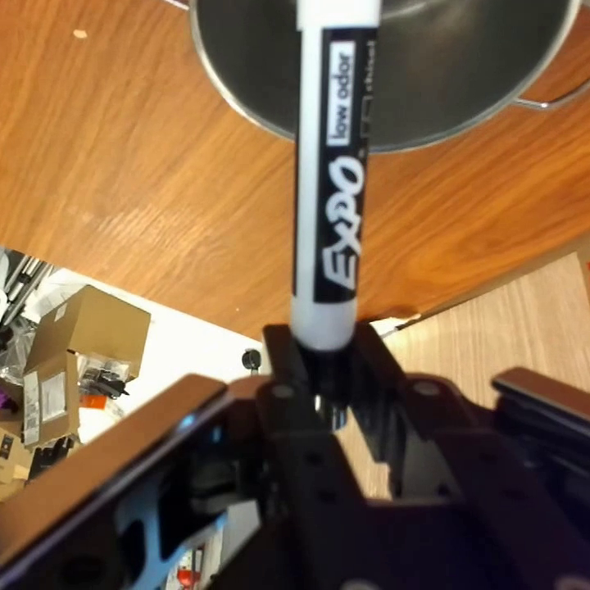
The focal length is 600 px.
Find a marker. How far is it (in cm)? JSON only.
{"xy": [330, 308], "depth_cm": 14.9}
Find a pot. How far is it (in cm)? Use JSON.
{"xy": [465, 52], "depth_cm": 19.4}
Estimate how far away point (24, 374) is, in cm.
184.7
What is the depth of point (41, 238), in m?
0.39
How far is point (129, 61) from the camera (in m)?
0.26
